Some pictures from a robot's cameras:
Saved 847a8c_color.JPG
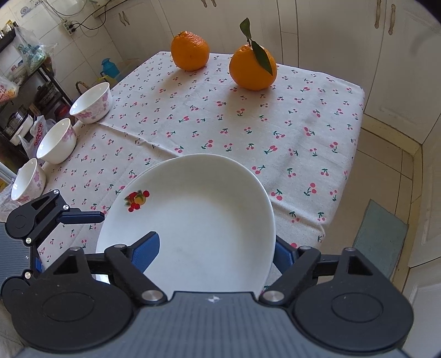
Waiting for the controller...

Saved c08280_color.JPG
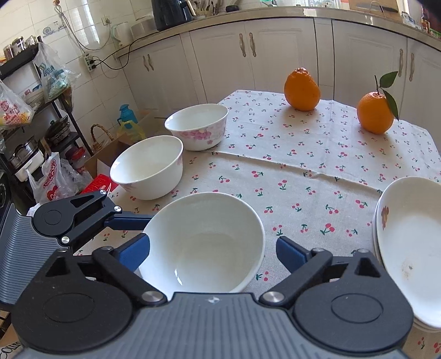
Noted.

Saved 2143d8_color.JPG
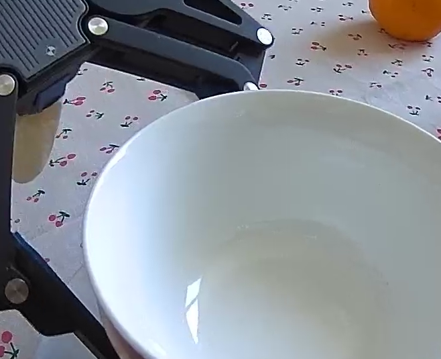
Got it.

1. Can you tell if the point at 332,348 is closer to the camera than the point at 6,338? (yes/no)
Yes
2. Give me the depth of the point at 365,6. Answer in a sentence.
The point at 365,6 sits about 49.8 cm away.
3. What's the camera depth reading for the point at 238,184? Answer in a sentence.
The camera is 15.1 cm from the point at 238,184.
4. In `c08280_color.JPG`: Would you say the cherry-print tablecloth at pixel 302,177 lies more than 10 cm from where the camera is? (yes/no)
Yes
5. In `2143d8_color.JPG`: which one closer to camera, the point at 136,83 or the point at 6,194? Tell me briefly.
The point at 6,194.
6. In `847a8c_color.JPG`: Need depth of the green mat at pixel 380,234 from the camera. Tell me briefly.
60.0 cm or so.
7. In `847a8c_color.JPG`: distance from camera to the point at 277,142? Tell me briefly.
Around 25.6 cm.
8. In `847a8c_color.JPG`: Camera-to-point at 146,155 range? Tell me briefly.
Approximately 29.8 cm.
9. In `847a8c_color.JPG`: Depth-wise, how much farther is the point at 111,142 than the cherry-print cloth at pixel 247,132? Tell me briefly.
Approximately 6.4 cm.
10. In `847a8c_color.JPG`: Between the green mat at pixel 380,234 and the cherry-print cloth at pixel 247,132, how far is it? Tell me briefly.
About 74.2 cm apart.
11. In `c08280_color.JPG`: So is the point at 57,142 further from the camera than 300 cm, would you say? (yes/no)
No
